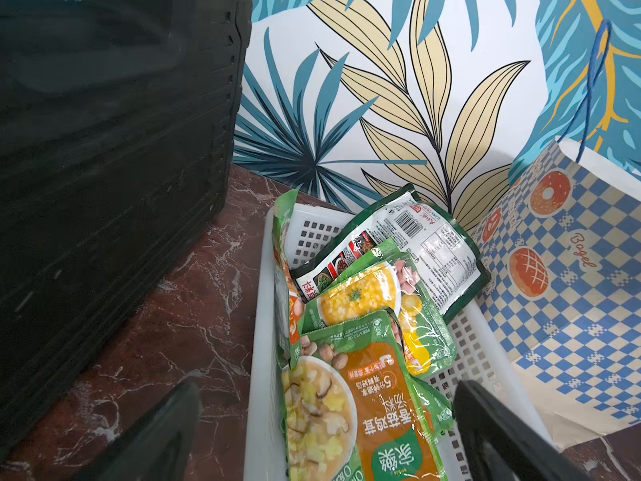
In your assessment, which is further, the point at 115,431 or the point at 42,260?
the point at 115,431

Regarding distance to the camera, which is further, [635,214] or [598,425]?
[598,425]

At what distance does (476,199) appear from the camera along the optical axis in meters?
0.56

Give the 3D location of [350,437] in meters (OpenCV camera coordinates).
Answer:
(0.026, 0.160, 0.233)

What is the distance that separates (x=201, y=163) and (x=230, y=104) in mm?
72

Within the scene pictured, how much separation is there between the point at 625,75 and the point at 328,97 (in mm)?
474

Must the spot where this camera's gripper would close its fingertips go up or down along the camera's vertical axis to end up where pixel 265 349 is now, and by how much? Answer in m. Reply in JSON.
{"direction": "down", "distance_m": 0.027}

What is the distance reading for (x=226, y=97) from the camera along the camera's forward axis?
11.43 inches

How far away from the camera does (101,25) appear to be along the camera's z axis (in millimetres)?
168

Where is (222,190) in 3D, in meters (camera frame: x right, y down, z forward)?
(-0.138, -0.065, 0.382)

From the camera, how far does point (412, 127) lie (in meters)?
0.50

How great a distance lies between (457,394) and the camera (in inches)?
3.68

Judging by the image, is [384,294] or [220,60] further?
[384,294]

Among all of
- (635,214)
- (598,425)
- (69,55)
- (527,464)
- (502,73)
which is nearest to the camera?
(527,464)

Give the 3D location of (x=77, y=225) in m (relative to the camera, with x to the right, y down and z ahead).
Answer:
(-0.150, -0.009, 0.169)

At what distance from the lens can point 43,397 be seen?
0.20 meters

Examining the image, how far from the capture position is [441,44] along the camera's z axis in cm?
42.1

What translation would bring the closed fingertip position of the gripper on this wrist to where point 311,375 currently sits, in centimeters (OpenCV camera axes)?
(-1.0, 7.3, 16.9)

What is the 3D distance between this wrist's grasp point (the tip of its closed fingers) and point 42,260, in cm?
17.5

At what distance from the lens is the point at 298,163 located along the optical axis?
22.13 inches

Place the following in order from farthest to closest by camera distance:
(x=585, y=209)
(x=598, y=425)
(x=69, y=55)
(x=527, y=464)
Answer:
(x=598, y=425)
(x=585, y=209)
(x=69, y=55)
(x=527, y=464)

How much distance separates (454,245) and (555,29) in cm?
36.5

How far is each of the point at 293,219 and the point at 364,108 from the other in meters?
0.27

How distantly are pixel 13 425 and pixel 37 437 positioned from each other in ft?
0.13

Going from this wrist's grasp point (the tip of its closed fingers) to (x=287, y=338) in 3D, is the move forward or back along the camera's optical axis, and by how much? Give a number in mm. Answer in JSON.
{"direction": "forward", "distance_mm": 158}

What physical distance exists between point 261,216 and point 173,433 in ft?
1.32

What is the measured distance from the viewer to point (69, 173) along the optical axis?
0.492ft
